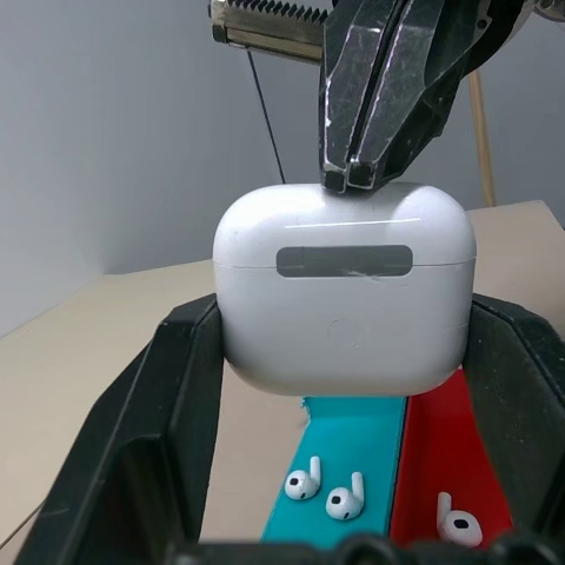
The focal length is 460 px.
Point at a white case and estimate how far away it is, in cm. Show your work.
Pixel: (343, 300)
Opposite edges: (215, 289), (472, 289)
Apparent size = 472 - 215 = 257 px
Physical size ≈ 4.9 cm
Depth = focal length · physical size / apparent size = 460 · 4.9 / 257 = 8.8 cm
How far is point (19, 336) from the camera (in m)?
0.751
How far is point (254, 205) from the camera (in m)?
0.087
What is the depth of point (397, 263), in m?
0.085
